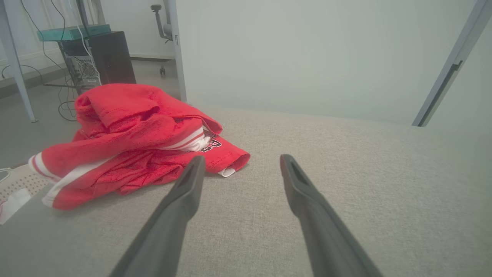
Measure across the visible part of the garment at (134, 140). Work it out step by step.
Actual size ~ 14.3 cm
Opposite edges: (122, 83), (144, 185)
Size in pixels = sqrt((144 - 122)**2 + (185 - 83)**2) = 104 px
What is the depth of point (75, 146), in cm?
19.6
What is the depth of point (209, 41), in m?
0.708
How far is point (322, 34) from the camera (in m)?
0.641
